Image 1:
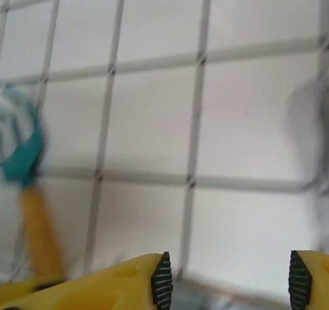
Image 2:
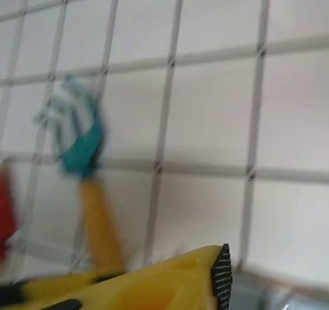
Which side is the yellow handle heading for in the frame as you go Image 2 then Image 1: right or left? Left
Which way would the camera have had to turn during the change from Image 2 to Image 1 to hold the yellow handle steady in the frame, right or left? Left
